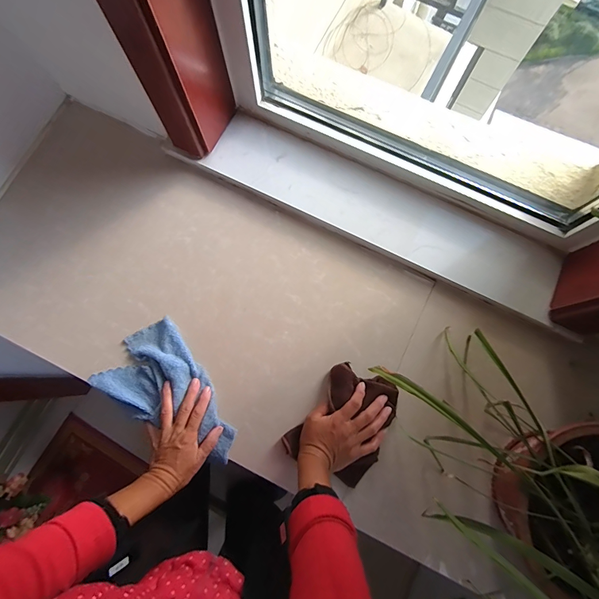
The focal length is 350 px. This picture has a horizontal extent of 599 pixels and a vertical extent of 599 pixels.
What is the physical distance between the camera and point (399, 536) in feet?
1.81

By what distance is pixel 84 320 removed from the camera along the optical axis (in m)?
0.63

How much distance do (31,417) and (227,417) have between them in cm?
108.6

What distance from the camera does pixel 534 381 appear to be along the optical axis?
596 millimetres

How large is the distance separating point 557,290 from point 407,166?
33.6cm

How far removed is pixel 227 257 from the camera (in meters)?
0.64

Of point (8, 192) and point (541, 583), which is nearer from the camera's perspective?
point (541, 583)

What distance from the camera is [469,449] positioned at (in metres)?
0.58

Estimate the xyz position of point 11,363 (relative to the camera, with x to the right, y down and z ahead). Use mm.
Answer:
(-689, 152, 839)

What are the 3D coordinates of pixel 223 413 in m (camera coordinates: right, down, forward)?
(-0.127, 0.191, 0.588)

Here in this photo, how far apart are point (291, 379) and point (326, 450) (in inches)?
5.03

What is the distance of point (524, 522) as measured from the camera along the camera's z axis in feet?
1.38

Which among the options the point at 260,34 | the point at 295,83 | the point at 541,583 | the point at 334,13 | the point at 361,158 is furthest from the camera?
the point at 334,13

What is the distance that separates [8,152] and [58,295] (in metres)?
0.28

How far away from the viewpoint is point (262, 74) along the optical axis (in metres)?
0.61

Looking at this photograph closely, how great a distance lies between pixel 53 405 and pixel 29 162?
93.0 centimetres

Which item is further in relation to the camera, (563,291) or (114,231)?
(114,231)

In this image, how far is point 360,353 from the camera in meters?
0.61

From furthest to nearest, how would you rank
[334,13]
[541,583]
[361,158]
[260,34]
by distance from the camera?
[334,13]
[361,158]
[260,34]
[541,583]

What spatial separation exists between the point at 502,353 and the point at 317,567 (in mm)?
461

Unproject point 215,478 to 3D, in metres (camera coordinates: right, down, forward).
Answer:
(-0.280, 0.596, 1.166)

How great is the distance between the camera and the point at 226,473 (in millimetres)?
1188

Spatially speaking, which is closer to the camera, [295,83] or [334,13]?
[295,83]
